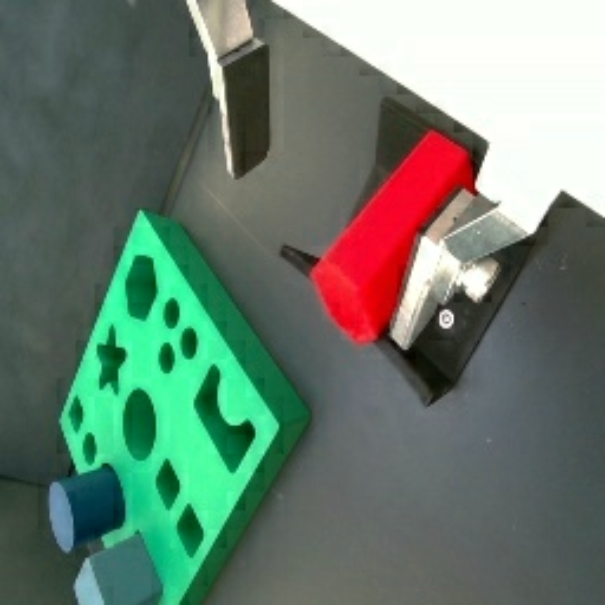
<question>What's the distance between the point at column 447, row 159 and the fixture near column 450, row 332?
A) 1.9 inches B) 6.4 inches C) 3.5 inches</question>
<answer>C) 3.5 inches</answer>
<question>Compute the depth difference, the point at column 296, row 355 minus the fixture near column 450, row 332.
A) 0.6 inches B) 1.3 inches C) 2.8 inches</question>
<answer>C) 2.8 inches</answer>
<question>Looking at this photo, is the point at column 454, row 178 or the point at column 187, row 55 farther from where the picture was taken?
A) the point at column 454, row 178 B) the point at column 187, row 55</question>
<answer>B) the point at column 187, row 55</answer>
